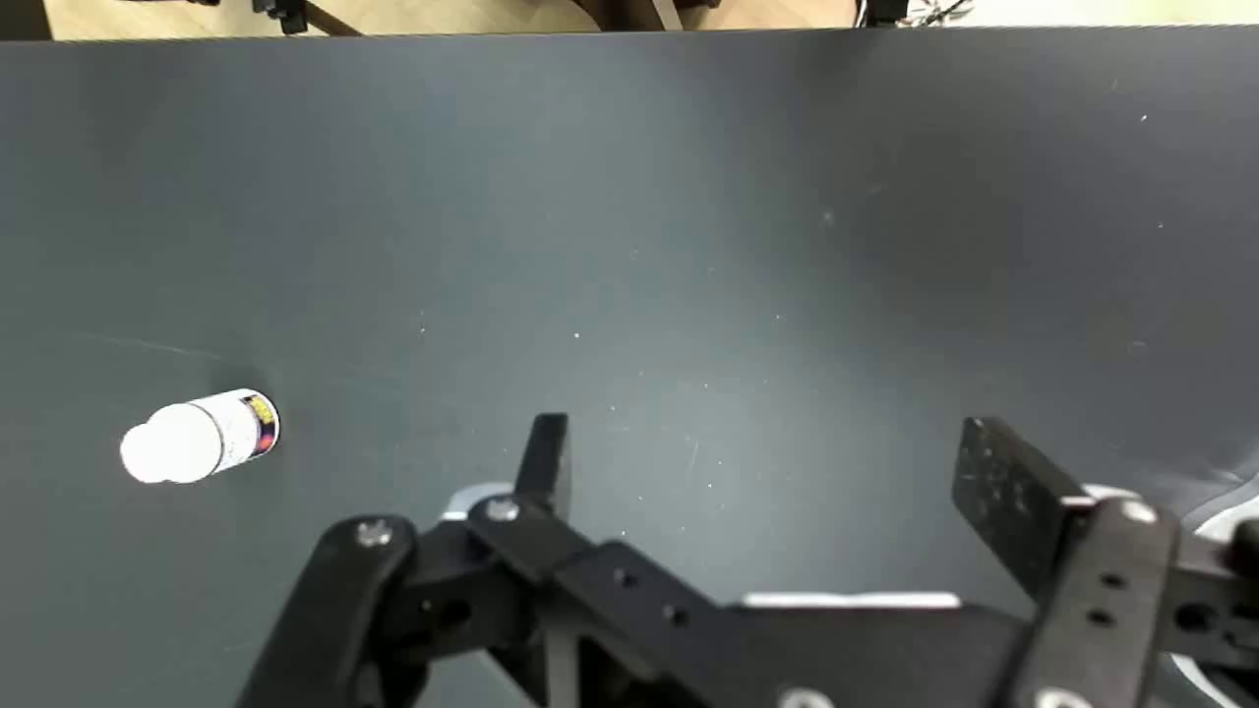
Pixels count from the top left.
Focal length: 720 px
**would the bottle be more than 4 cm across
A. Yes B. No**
A.

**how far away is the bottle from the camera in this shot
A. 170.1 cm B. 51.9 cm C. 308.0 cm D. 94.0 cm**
B.

